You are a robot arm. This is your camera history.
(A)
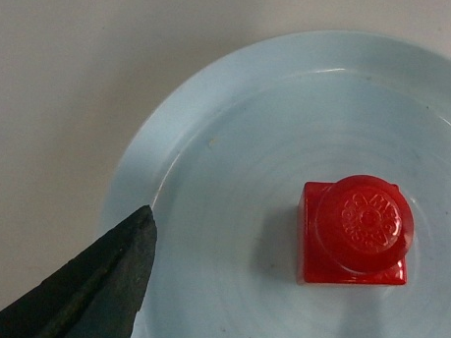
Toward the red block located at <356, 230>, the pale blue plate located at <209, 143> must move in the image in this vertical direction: down.
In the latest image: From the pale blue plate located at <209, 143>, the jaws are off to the right as seen in the photo.
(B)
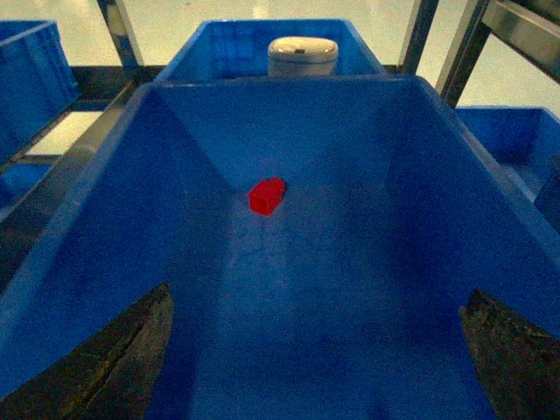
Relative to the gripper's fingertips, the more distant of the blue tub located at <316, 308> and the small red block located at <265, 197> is the small red block.
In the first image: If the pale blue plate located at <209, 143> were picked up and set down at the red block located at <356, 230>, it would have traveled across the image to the right.
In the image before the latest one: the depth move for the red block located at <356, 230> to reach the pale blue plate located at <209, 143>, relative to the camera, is farther
